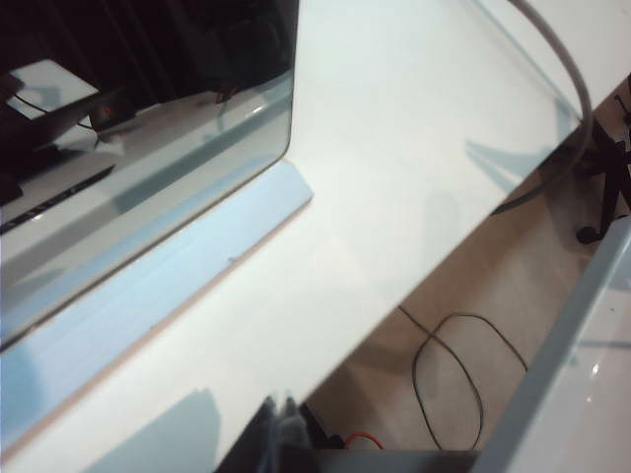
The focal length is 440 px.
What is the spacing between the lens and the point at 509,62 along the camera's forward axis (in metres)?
0.28

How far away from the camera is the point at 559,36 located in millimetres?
324

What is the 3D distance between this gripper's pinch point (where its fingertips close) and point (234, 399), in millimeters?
38

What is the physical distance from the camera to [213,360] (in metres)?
0.14

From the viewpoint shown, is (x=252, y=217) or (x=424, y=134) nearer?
(x=252, y=217)

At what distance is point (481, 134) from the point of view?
253mm

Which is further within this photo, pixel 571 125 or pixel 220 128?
pixel 571 125

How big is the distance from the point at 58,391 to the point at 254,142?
104 millimetres

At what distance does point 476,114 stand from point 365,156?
0.09 meters

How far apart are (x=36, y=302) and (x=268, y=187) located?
85mm

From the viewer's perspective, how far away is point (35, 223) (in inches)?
4.90

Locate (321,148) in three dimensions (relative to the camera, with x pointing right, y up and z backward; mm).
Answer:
(0, 39, -194)

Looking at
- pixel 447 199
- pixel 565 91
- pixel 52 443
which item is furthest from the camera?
pixel 565 91

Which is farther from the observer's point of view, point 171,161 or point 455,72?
point 455,72

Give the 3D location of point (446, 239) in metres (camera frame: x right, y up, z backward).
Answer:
(0.060, -0.001, -0.215)

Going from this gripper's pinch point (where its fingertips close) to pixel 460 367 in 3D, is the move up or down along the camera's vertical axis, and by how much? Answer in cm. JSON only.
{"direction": "down", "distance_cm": 28.9}

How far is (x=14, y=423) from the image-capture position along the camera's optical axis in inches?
4.40

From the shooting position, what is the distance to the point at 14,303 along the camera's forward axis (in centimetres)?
11.8

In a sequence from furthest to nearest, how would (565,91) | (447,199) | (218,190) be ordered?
1. (565,91)
2. (447,199)
3. (218,190)

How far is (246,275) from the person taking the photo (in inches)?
6.26

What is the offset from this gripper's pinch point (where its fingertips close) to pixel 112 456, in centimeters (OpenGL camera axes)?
(-4.7, -1.6, -0.9)

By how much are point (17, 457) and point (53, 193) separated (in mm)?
70

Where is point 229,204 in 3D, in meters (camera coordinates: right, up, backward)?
(-0.034, 0.012, -0.161)

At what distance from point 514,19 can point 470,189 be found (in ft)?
0.46

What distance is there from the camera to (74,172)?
0.432 ft

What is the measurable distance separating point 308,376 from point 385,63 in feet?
0.52

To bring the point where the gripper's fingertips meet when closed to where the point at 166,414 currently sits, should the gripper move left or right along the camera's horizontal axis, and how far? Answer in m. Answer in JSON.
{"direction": "left", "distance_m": 0.036}
